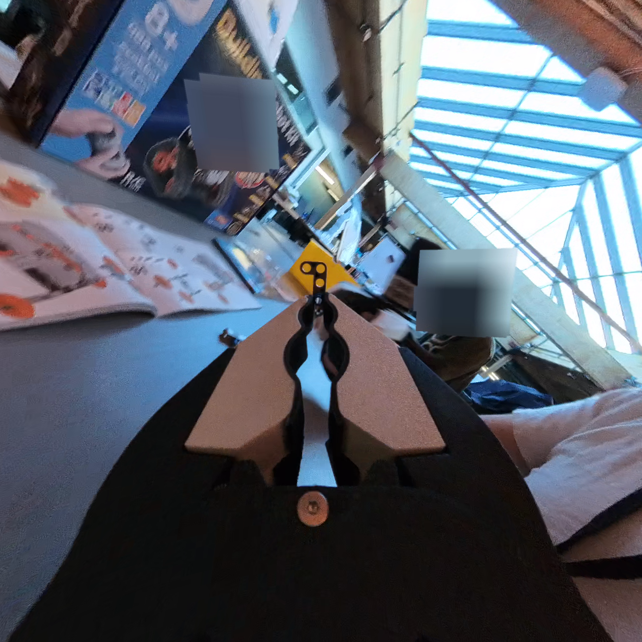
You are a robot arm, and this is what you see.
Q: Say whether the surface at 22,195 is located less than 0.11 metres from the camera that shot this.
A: no
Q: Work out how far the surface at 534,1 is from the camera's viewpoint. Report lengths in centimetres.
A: About 181.5 centimetres.
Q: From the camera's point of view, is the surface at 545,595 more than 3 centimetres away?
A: yes
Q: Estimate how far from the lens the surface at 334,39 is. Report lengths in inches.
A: Its depth is about 183.7 inches.
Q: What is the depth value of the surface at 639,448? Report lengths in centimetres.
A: The depth is 25.4 centimetres.
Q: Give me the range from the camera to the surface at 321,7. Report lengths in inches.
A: Estimated at 162.5 inches.
